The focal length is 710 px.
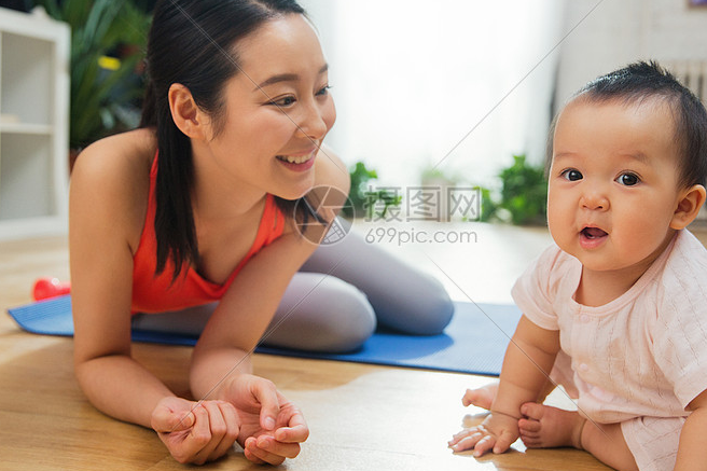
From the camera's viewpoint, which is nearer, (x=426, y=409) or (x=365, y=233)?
(x=426, y=409)

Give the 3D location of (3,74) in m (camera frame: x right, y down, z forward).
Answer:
(-1.21, -0.56, 2.51)

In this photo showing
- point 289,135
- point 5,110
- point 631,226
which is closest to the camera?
point 631,226

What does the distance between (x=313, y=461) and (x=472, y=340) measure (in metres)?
0.52

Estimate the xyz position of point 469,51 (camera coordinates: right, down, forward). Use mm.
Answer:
(441, -702, 2685)

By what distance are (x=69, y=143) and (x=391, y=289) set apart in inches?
78.2

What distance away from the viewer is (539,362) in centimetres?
70

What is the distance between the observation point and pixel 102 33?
273 cm

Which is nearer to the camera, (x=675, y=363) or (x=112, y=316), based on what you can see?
(x=675, y=363)

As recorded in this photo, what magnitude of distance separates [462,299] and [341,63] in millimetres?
464

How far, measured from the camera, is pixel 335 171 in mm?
863

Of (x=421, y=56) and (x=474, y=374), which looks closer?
(x=474, y=374)

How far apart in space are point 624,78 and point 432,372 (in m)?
0.51

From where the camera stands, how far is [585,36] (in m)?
0.71

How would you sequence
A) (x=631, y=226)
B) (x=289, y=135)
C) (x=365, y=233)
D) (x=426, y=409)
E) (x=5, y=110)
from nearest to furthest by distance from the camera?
1. (x=631, y=226)
2. (x=289, y=135)
3. (x=426, y=409)
4. (x=365, y=233)
5. (x=5, y=110)

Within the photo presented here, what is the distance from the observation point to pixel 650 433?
2.00 ft

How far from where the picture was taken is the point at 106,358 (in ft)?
2.54

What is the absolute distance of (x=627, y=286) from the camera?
605 millimetres

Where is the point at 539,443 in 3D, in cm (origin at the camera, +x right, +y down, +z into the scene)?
(18, 20, 69)

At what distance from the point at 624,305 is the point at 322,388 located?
0.41m

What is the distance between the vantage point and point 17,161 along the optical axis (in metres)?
2.56

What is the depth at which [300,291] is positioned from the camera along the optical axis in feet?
3.51

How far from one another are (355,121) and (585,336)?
791 mm
